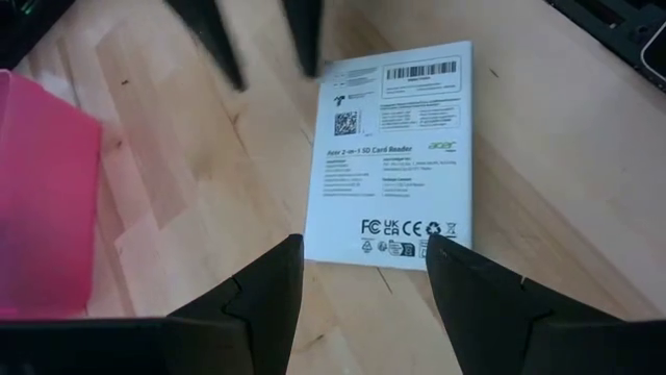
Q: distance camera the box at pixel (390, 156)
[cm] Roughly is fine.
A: 17
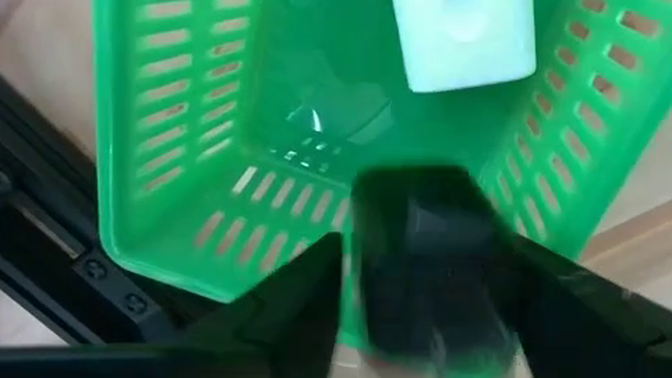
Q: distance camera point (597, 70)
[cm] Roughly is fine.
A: 10
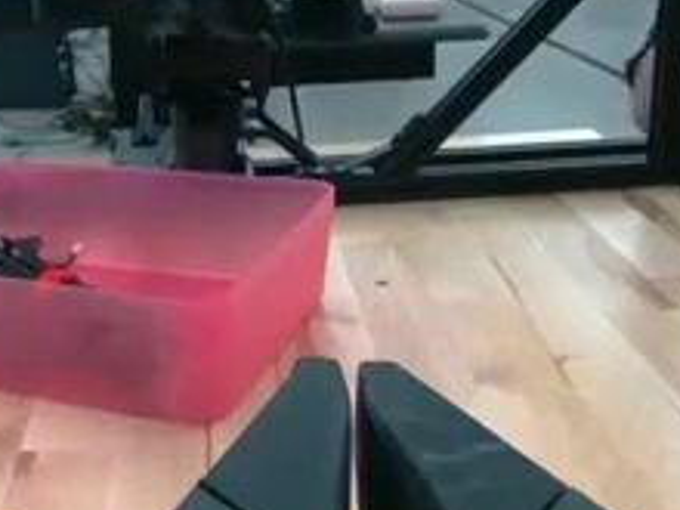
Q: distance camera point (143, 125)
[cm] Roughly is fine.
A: 65
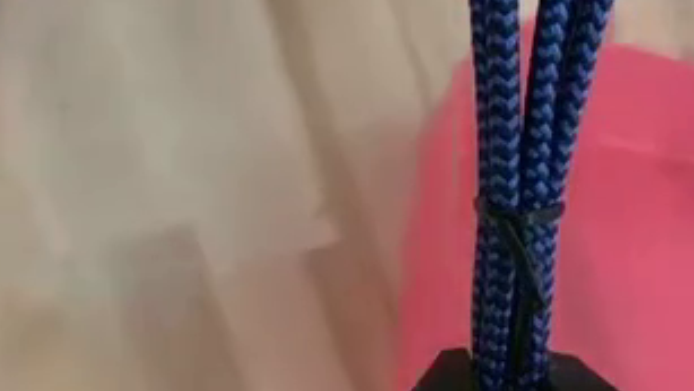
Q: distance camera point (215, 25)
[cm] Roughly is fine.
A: 25
